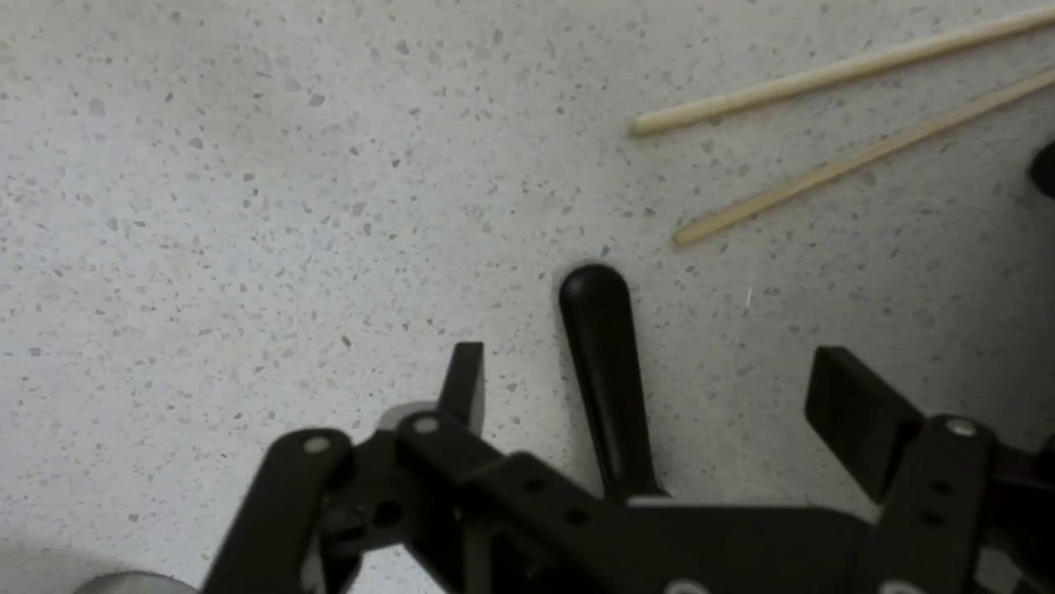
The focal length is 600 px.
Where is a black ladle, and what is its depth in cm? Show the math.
Position in the image: (611, 379)
Opposite edges: (580, 388), (640, 377)
Apparent span = √((640 − 580)² + (388 − 377)²) = 61 px
Physical span ≈ 2.2 cm
Distance from the camera = focal length × physical span ÷ apparent span = 600 × 2.2 ÷ 61 = 21.6 cm
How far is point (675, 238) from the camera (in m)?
0.20
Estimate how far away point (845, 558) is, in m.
0.08
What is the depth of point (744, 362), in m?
0.23
